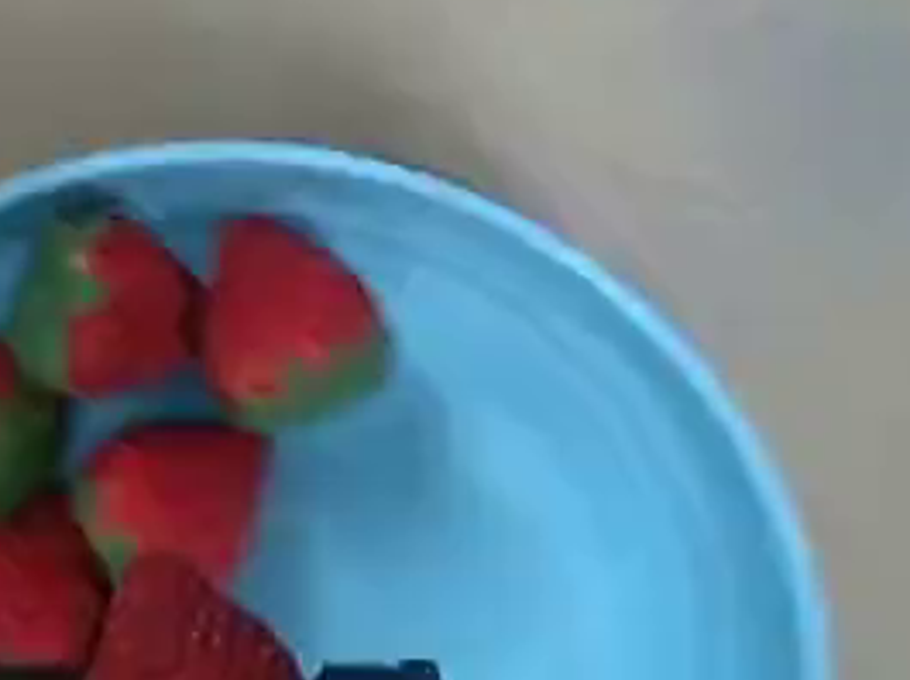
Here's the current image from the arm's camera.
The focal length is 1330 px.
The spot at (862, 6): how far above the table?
~0.0 cm

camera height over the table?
~23.6 cm

